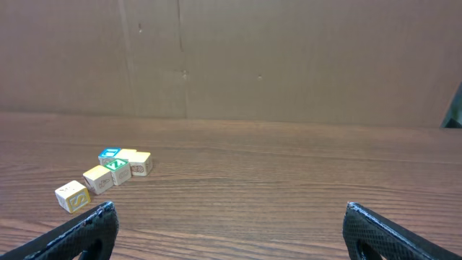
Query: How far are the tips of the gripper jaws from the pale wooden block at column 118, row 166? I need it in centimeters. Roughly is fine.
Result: ~35 centimeters
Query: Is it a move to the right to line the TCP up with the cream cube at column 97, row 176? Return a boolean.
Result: false
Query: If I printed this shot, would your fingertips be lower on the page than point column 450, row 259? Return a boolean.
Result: false
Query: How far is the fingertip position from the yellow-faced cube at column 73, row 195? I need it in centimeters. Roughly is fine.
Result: ~33 centimeters
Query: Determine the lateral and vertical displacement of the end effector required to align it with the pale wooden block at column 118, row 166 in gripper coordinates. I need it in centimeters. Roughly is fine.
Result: left 19 centimeters, then down 15 centimeters
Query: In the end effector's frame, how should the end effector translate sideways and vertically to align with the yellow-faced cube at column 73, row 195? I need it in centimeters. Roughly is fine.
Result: left 22 centimeters, then down 15 centimeters
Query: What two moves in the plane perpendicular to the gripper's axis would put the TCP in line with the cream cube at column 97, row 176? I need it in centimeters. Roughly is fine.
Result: left 21 centimeters, then down 15 centimeters
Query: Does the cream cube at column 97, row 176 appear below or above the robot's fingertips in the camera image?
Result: above
